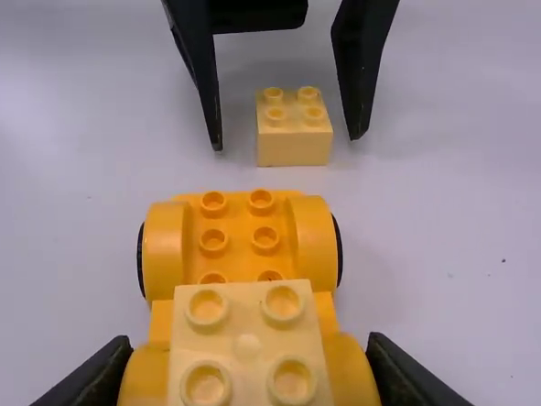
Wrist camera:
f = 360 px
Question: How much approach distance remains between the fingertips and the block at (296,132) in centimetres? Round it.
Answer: 8

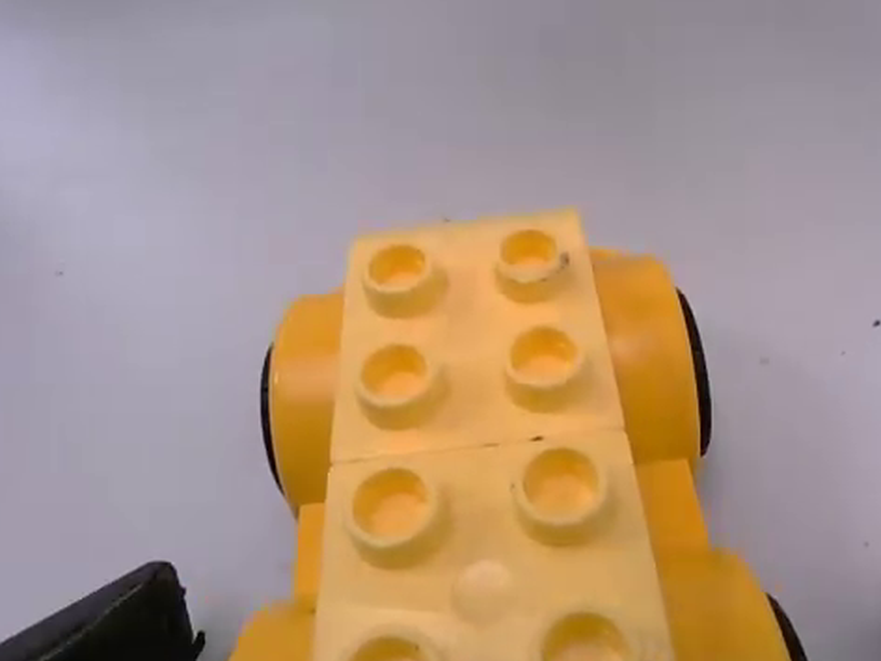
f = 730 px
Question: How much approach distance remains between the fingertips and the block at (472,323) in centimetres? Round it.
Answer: 1

